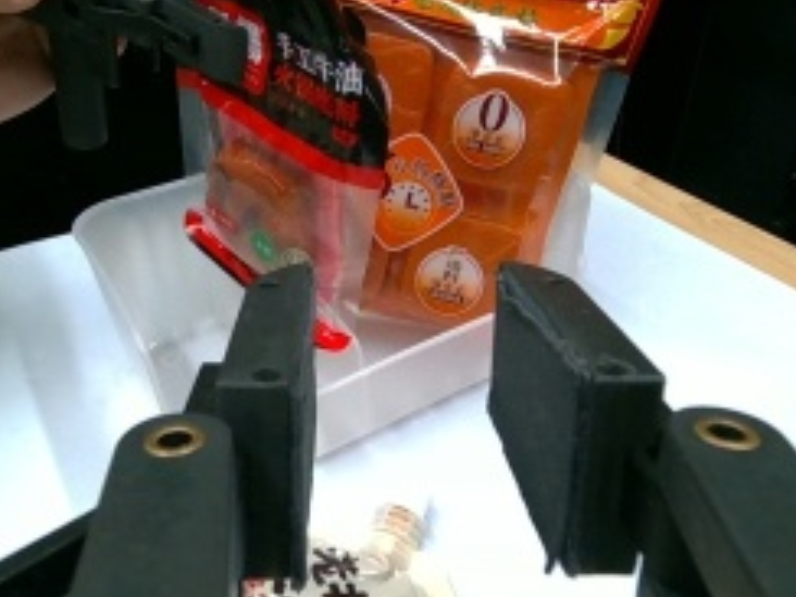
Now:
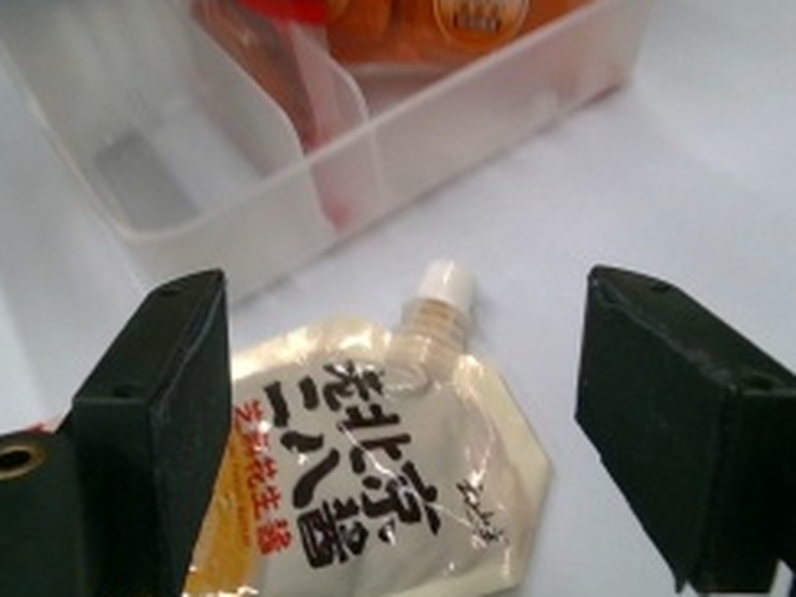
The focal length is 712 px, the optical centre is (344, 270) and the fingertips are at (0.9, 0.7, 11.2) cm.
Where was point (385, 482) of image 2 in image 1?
out of view
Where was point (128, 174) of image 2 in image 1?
[166, 371]
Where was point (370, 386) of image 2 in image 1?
[347, 569]
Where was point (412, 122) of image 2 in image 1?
[394, 370]
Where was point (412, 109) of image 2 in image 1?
[395, 362]
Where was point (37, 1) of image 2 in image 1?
[124, 241]
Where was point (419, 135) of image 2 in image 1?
[398, 379]
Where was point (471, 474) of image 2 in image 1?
out of view
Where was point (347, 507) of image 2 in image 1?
out of view
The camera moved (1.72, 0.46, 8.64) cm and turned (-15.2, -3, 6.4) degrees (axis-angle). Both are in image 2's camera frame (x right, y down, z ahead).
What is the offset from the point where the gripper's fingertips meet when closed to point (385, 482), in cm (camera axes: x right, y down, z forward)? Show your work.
In image 1: out of view, so can't triangulate
Depth ≈ 18.3 cm
Right of the camera = (x - centre x) * depth / focal length = (385 - 344) * 18.3 / 712 = 1.1 cm
Down from the camera = (y - centre y) * depth / focal length = (482 - 270) * 18.3 / 712 = 5.4 cm
Offset = (right, down, depth) - fingertips = (1.1, 5.4, 18.3) - (0.9, 0.7, 11.2) = (0.2, 4.7, 7.1) cm
Is that point where the fingertips would close? no
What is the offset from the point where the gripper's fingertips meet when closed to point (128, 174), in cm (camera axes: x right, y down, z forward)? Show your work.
In image 1: (166, 371)
Lens distortion: small
Corrected for the turn = (166, 371) rotated by (15.2, 3, -6.4) degrees = (208, 198)
Disparity in x = 208 - 128 = 80 px
Pixels from centre = 208 - 344 = -136 px
Depth = (focal length * move right - pixels from centre * move ahead) / disparity = (712 * 1.72 - (-136) * 8.64) / 80 = (1224.64 - (-1175.04)) / 80 = 2399.68 / 80 = 30.0 cm
Right of the camera = (x - centre x) * depth / focal length = (128 - 344) * 30.0 / 712 = -9.1 cm
Down from the camera = (y - centre y) * depth / focal length = (174 - 270) * 30.0 / 712 = -4.0 cm
Offset = (right, down, depth) - fingertips = (-9.1, -4.0, 30.0) - (0.9, 0.7, 11.2) = (-10.0, -4.7, 18.8) cm
Is that point where the fingertips would close? no
